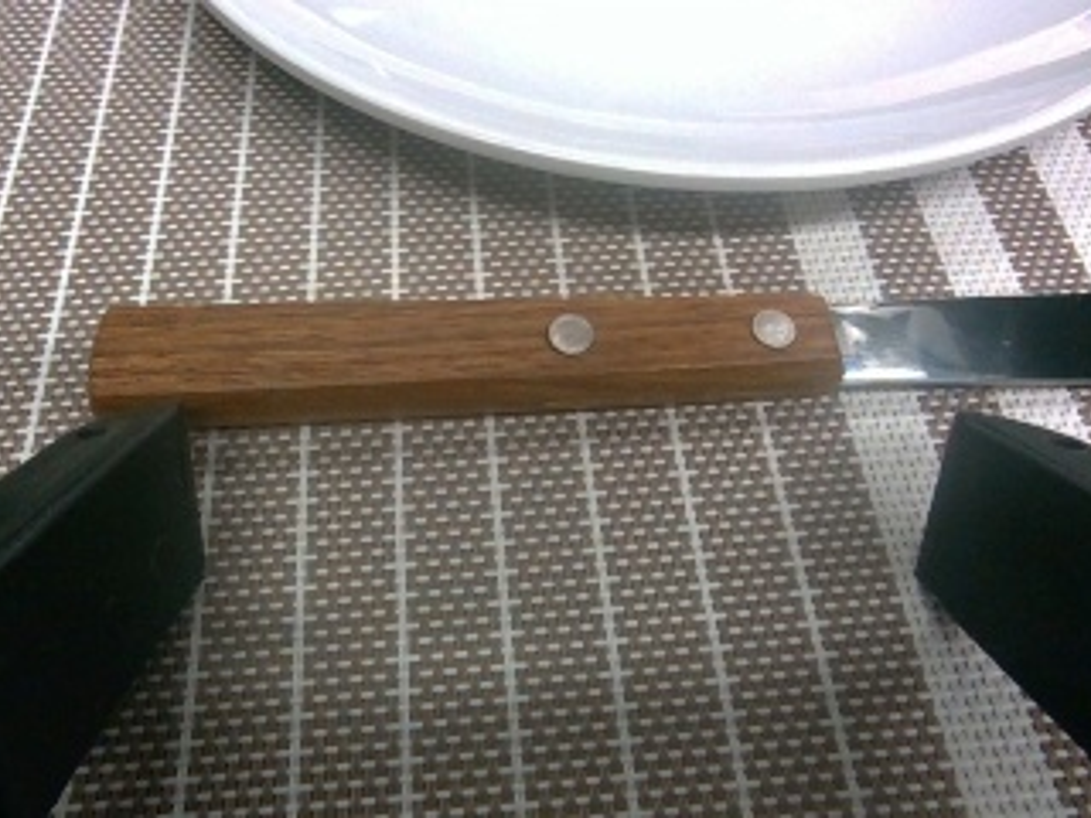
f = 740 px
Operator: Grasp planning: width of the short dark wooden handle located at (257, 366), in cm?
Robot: 1.5 centimetres
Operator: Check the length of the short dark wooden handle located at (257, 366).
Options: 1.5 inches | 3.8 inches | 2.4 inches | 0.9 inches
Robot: 3.8 inches
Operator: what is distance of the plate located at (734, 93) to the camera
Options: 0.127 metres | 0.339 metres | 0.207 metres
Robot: 0.127 metres
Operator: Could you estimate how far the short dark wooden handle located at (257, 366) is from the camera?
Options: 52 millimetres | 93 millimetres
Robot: 93 millimetres
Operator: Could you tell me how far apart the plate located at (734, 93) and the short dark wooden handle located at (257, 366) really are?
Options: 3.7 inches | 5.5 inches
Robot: 3.7 inches
